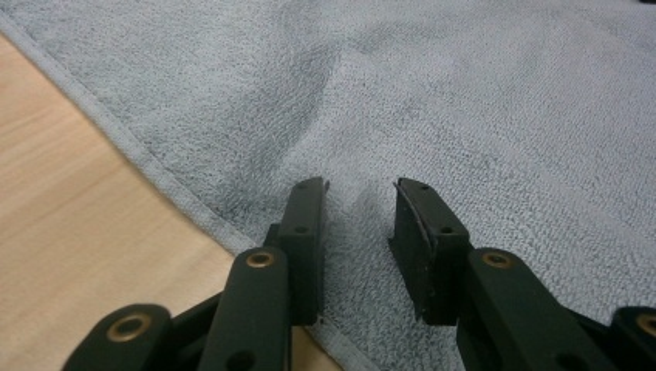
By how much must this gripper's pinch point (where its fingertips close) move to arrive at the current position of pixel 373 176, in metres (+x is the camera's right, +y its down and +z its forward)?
(0.007, -0.011, 0.007)

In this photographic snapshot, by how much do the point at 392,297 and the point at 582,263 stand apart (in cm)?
7.1

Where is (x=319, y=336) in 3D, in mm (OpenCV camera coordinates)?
(-2, 40, 88)

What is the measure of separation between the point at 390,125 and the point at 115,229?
0.354ft

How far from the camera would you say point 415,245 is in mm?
82

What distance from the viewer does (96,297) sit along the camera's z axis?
9.0cm

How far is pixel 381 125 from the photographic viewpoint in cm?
14.4

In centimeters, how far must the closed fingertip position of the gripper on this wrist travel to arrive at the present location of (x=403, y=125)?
5.3

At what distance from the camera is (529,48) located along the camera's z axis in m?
0.202

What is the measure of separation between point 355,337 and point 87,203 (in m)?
0.099

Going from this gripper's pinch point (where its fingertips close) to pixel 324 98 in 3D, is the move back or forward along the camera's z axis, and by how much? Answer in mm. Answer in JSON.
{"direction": "forward", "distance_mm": 36}

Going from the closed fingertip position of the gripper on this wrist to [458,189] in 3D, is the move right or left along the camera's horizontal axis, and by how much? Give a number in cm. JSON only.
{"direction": "right", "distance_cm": 4.0}

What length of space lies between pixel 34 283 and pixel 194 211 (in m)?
0.059

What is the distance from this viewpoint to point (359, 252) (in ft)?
0.325

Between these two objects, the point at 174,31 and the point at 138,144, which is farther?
the point at 174,31

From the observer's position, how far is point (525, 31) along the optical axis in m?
0.211

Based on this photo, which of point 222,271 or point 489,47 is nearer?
point 222,271

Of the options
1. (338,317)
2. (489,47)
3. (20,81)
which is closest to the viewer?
(338,317)

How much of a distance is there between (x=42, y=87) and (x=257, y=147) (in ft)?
0.265

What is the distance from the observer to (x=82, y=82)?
0.128 meters

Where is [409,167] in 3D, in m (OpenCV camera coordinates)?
(0.031, -0.007, 0.130)

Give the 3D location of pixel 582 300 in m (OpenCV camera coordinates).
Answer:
(0.079, 0.036, 0.104)

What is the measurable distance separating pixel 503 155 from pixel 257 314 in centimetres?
13.3

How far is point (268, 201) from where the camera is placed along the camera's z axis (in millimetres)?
104

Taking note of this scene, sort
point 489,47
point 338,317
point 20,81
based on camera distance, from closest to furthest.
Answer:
point 338,317 → point 20,81 → point 489,47

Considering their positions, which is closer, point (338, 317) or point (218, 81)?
point (338, 317)

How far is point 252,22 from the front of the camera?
16.9 centimetres
